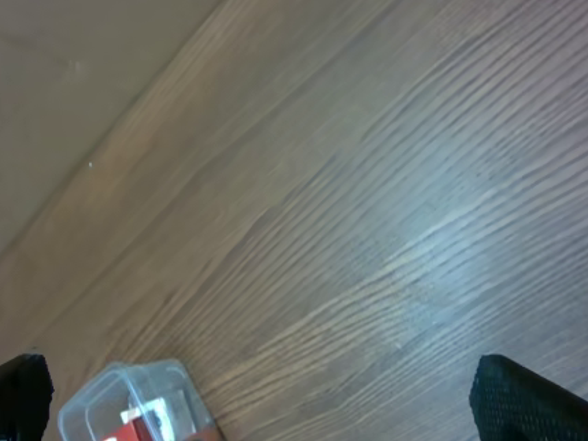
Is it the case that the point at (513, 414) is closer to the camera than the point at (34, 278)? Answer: Yes.
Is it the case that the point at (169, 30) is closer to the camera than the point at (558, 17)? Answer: No.
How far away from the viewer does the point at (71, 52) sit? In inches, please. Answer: 19.3 inches.
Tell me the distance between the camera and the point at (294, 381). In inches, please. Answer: 18.8 inches.
